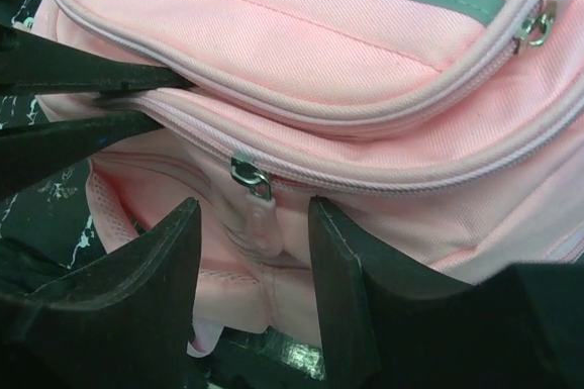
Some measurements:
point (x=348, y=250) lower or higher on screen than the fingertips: Lower.
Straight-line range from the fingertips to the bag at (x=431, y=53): 7.6 cm.
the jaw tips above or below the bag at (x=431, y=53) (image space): Below.
